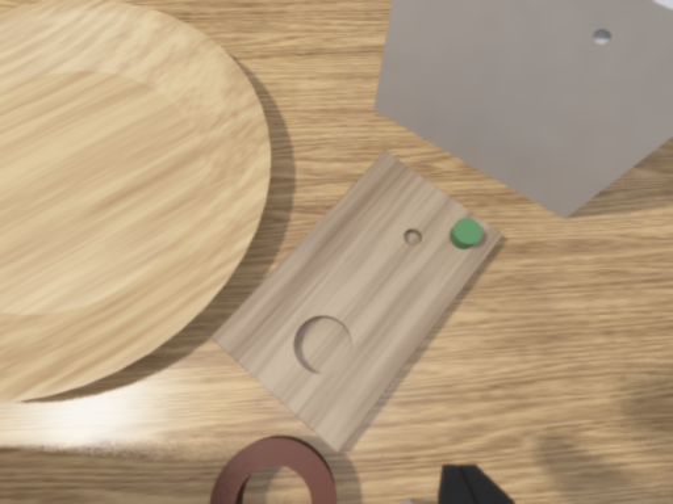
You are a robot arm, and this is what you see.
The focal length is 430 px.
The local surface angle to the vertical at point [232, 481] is 90 degrees.
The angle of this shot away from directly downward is 20 degrees.
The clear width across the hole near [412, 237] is 0.01 meters.
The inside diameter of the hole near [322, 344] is 0.03 meters.
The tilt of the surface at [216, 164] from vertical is 70 degrees.
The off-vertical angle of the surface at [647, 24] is 0 degrees.
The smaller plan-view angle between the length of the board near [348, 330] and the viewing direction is 35 degrees.
